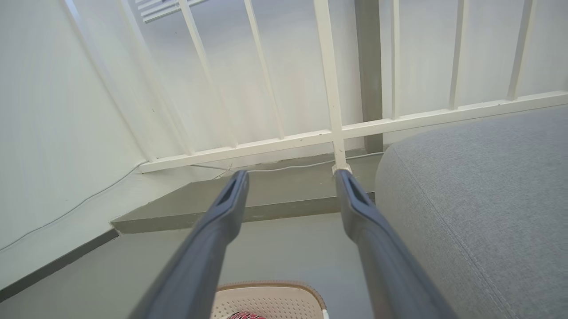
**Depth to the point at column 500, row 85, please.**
78.8 cm.

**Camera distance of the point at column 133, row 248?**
86.5 cm.

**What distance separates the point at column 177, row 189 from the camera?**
106.5 cm.

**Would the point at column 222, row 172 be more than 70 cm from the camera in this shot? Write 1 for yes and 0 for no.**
1

